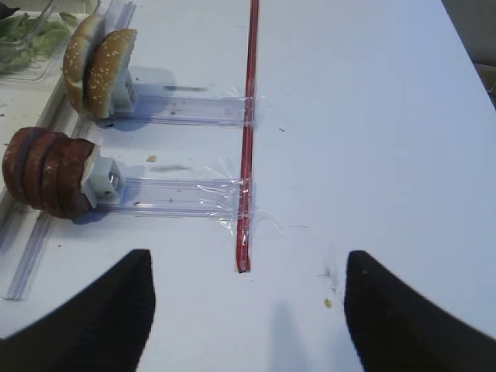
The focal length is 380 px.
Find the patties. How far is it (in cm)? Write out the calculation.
Pixel: (46, 171)
Opposite edges: (42, 210), (61, 133)
Size in the image = √((61 − 42)² + (210 − 133)²) = 79 px
Actual size ≈ 6.2 cm
Distance from the camera = focal length × actual size / size in the image = 380 × 6.2 / 79 = 29.8 cm
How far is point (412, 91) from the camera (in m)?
0.433
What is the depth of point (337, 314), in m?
0.110
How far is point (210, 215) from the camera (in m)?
0.328
